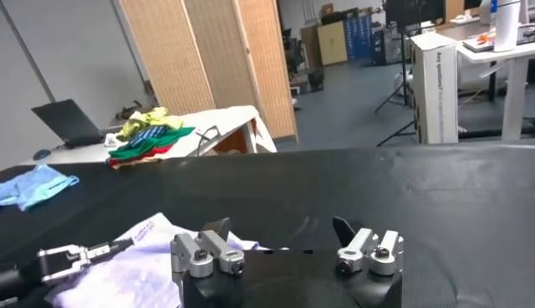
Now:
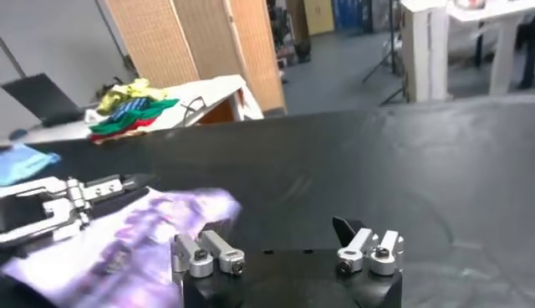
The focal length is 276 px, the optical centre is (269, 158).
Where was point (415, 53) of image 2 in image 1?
[425, 91]
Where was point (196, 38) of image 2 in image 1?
[214, 68]
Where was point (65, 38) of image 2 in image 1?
[92, 64]
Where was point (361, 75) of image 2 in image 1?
[373, 106]
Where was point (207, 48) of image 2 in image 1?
[224, 77]
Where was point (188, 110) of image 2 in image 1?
[203, 138]
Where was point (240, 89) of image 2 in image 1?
[253, 119]
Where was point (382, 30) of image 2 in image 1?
[394, 62]
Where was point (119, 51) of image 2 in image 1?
[141, 76]
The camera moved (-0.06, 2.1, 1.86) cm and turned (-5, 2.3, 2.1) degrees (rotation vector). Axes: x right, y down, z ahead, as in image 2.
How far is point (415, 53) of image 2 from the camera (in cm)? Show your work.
In image 1: (425, 91)
Lens distortion: small
Corrected for the turn = (425, 91) rotated by (5, -2.3, -2.1) degrees = (412, 61)
Disparity in y = 61 - 53 = 8 px, too small to triangulate
Estimated depth ≈ 109.5 cm
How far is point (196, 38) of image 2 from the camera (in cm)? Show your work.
In image 1: (214, 68)
Lens distortion: small
Corrected for the turn = (214, 68) rotated by (5, -2.3, -2.1) degrees = (196, 42)
Disparity in y = 42 - 38 = 4 px, too small to triangulate
Estimated depth ≈ 229.8 cm
